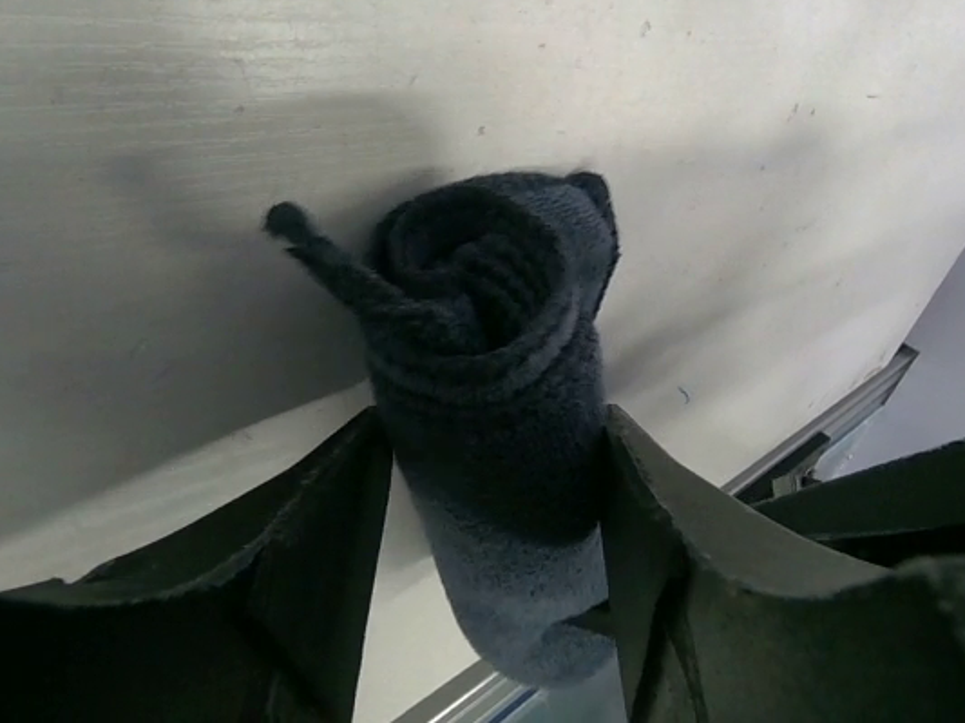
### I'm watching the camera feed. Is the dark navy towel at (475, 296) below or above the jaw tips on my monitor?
above

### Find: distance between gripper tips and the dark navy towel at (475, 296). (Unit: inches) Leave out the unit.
1.3

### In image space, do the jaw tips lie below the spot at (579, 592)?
no

